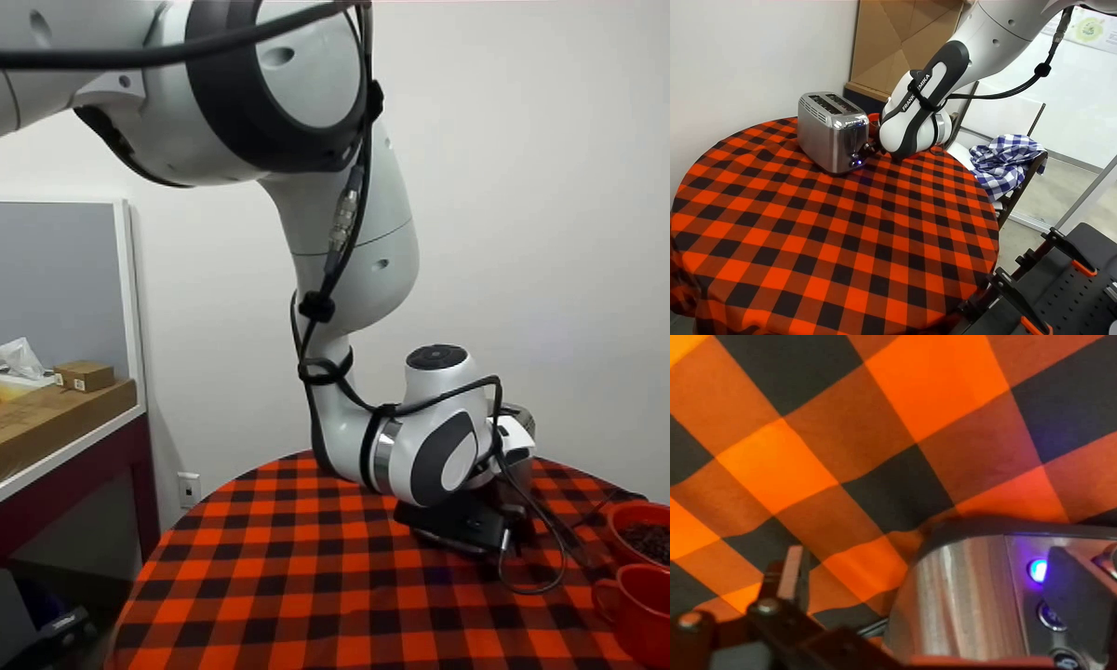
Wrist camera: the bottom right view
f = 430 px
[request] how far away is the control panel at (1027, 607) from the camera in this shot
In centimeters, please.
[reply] 16.1 cm
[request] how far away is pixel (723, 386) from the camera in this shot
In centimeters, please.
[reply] 16.4 cm
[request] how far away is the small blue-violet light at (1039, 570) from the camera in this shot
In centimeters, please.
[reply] 17.1 cm
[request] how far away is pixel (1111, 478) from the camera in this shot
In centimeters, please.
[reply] 18.5 cm
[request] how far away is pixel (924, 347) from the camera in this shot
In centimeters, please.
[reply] 15.3 cm
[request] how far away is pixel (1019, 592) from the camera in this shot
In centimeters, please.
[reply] 16.4 cm
